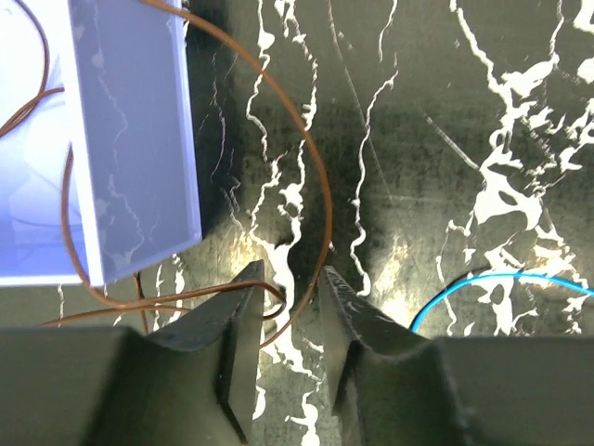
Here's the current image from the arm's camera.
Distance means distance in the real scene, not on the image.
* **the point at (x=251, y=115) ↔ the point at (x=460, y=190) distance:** 10 centimetres
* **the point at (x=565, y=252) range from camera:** 15 centimetres
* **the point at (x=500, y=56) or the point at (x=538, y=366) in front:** the point at (x=538, y=366)
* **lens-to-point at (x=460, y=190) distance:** 16 centimetres
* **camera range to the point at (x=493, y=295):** 16 centimetres
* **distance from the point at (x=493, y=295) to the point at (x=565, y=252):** 4 centimetres
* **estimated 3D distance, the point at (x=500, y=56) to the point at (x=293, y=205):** 11 centimetres
